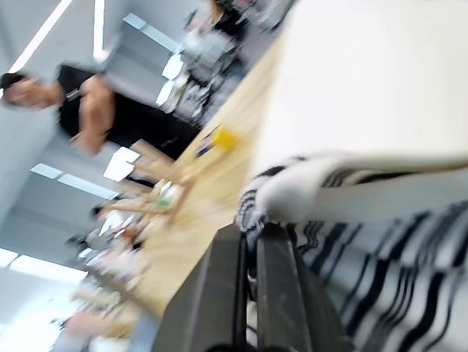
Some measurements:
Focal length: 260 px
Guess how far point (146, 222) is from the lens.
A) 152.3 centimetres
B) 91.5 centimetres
B
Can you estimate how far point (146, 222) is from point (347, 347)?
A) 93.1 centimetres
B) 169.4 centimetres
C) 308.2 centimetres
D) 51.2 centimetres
A
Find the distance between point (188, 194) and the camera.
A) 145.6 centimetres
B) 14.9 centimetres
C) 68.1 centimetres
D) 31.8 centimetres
C
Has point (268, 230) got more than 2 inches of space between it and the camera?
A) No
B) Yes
B
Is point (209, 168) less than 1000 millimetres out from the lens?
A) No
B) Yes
B
